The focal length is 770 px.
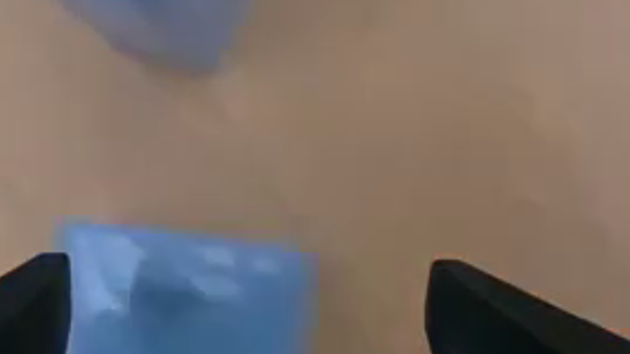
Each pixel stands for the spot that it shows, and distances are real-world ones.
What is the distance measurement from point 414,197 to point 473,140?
15 mm

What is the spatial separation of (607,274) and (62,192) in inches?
4.14

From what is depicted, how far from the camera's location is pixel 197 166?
0.505ft

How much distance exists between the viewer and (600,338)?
86 mm

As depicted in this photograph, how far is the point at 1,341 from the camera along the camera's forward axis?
0.242 feet

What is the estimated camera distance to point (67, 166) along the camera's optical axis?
15.6 cm

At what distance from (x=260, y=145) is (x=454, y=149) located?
3.7 cm

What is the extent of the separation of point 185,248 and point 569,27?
83 millimetres

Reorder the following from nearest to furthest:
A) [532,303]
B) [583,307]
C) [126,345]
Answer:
1. [532,303]
2. [126,345]
3. [583,307]

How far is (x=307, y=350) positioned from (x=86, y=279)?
0.150 ft

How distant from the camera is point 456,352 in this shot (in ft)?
0.331

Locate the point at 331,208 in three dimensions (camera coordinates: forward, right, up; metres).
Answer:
(0.151, 0.002, -0.006)

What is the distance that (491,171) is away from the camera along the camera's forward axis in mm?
150

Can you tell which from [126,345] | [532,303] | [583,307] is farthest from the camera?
[583,307]

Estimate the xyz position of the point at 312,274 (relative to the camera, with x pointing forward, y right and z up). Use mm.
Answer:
(150, -1, -19)

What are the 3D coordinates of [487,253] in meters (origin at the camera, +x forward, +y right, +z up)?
(0.149, 0.031, -0.014)

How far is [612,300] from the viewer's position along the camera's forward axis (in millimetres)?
146

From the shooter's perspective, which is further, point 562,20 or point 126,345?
point 562,20

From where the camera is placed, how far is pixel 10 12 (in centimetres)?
16.0

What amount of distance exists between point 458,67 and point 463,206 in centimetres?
2.7

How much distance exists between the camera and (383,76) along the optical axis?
0.504 ft

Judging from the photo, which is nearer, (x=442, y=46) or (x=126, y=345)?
(x=126, y=345)

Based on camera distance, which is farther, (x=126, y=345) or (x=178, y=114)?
(x=178, y=114)
